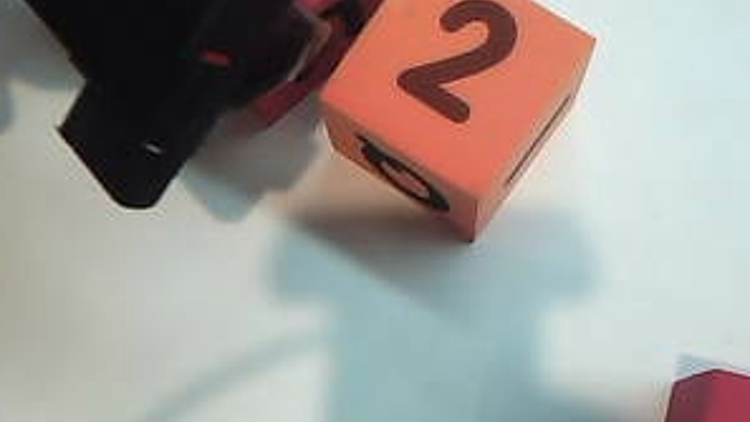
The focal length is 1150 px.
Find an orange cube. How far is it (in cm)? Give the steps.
Position in the image: (458, 79)
Opposite edges: (367, 27), (538, 144)
Size in the image = √((538 − 367)² + (144 − 27)²) = 207 px
True size ≈ 5.3 cm
Depth = focal length × true size ÷ size in the image = 1150 × 5.3 ÷ 207 = 29.4 cm
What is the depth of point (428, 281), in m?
0.334
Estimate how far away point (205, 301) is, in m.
0.343
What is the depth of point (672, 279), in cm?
32.4
